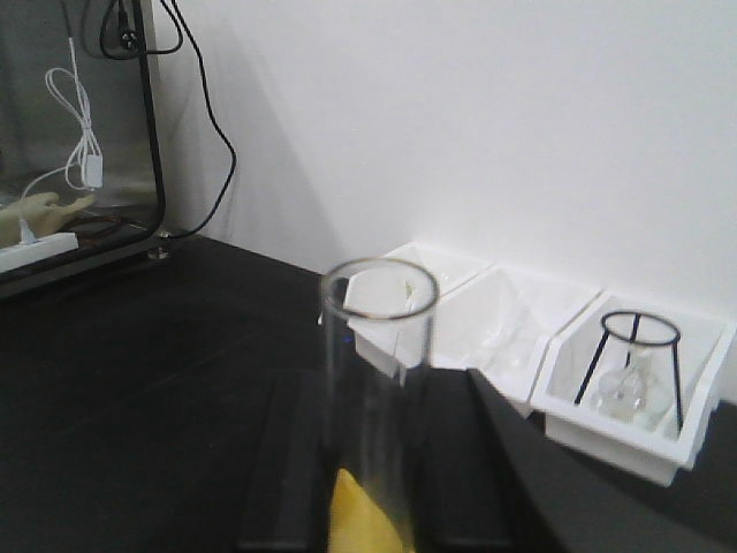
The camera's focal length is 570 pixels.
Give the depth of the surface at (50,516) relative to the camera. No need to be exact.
Maybe 550 millimetres.

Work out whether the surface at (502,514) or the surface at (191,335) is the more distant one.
The surface at (191,335), by depth.

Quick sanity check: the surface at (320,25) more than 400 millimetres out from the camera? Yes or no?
yes

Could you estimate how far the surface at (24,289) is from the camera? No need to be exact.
I'd say 996 millimetres.

